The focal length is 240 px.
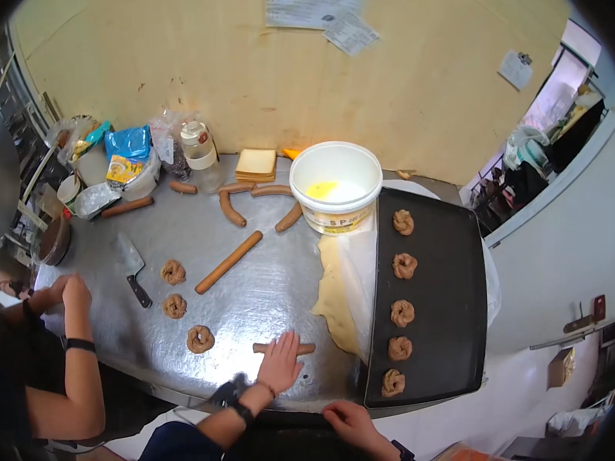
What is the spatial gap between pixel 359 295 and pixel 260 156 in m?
0.55

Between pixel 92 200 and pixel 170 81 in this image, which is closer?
pixel 170 81

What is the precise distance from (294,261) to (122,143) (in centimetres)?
74.0

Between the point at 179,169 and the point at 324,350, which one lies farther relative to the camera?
the point at 179,169

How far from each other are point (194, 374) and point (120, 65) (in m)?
0.94

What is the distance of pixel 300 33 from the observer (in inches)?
16.70

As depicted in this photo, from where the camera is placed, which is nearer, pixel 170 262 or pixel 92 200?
pixel 170 262

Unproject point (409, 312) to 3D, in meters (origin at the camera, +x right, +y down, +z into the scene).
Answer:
(0.260, 0.207, 0.534)

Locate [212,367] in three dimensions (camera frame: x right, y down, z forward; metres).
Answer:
(-0.242, 0.354, 0.499)

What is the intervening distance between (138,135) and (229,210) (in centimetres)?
46.2

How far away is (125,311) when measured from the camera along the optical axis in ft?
1.70

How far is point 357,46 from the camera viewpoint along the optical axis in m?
0.45

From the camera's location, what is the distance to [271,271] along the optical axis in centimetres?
62.4

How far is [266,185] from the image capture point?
29.52 inches

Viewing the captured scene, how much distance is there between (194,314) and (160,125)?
0.59m

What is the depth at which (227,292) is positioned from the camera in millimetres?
591

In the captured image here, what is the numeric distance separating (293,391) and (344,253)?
1.268 feet

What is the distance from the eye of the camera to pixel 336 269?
610mm

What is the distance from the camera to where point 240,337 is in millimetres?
543

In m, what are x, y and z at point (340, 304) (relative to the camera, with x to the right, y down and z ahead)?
(0.087, 0.188, 0.581)

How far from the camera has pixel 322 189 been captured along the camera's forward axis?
72.1 centimetres
